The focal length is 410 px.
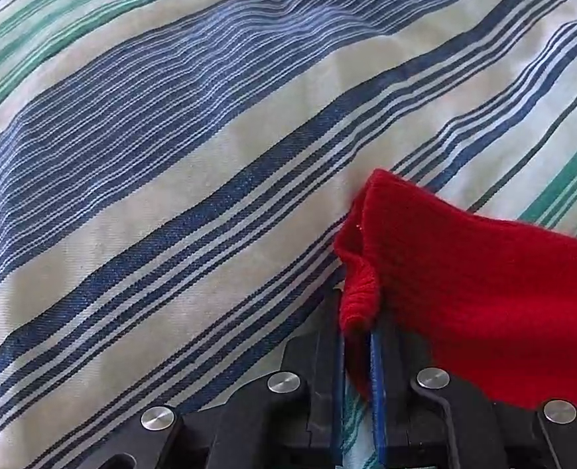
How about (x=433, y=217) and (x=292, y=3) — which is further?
(x=292, y=3)

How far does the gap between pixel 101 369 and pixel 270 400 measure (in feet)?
0.14

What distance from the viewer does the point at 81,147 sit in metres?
0.10

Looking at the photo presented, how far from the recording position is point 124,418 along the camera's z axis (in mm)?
86

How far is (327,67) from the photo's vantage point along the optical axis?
0.377 feet

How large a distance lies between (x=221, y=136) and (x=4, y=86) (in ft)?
0.28

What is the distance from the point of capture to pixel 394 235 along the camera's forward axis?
0.316 ft

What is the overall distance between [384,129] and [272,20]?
0.05 meters

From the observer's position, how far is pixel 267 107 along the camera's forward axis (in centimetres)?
11.0

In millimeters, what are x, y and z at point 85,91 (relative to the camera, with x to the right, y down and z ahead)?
(-64, -41, 109)

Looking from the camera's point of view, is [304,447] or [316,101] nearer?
[304,447]

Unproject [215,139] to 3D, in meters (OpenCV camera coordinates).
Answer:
(-0.020, -0.025, 0.107)

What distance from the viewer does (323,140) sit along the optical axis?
4.23 inches

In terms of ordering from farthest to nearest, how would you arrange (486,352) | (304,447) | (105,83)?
(105,83) > (486,352) > (304,447)

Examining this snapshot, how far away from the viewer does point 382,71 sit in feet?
0.38

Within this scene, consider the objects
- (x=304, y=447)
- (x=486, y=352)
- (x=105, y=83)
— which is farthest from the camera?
(x=105, y=83)

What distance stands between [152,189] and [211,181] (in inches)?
0.62

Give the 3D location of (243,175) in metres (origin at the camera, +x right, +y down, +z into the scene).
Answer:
(-0.012, -0.015, 0.104)

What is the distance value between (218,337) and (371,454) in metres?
0.04

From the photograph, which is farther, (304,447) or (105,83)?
(105,83)

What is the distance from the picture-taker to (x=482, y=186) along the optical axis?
0.10 metres

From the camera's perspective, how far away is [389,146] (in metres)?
0.11

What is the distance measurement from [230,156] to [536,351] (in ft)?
0.30
